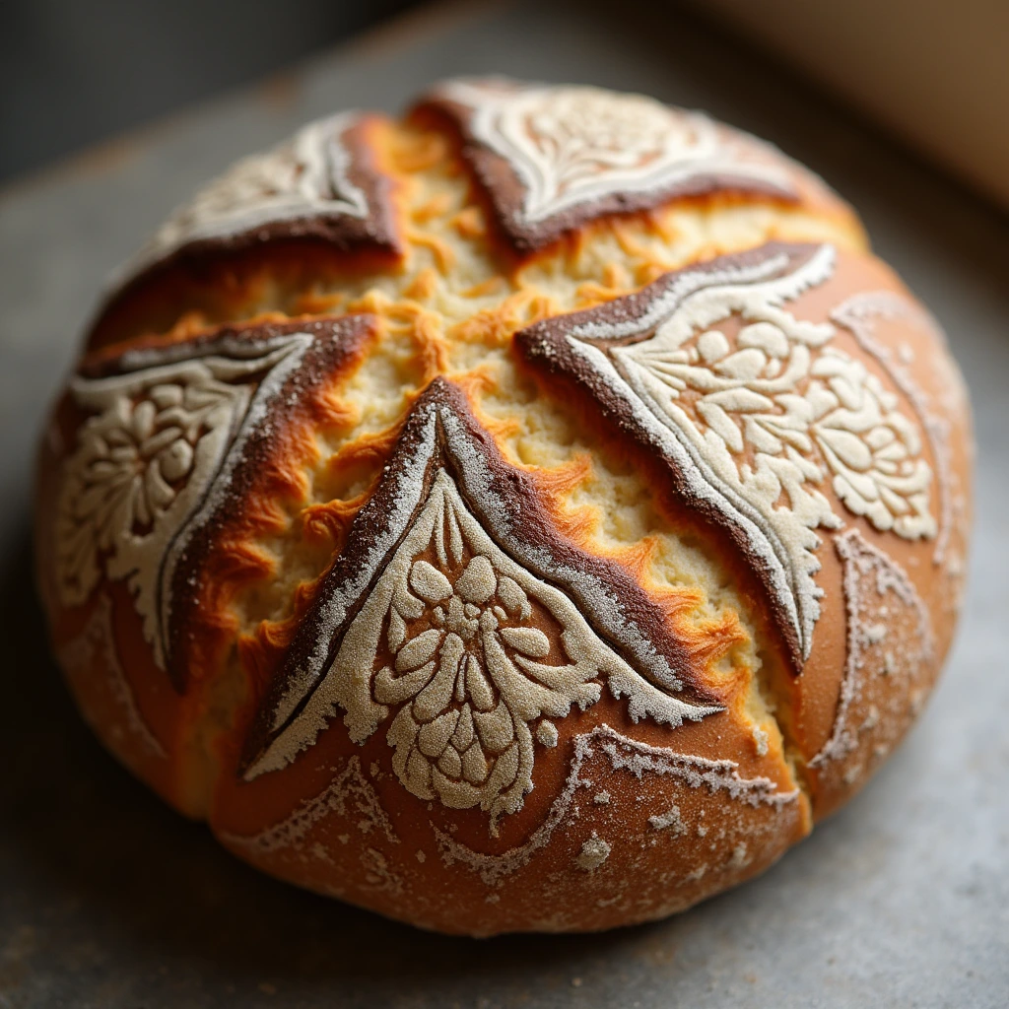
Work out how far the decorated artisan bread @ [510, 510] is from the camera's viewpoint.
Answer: 0.400 meters
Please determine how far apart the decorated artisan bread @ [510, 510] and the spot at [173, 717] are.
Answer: 0.101 meters
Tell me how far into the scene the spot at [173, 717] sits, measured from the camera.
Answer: 0.431 meters
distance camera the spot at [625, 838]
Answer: 0.408 meters
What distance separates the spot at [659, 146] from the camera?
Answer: 0.467 meters
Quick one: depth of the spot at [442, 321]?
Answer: 0.432 meters
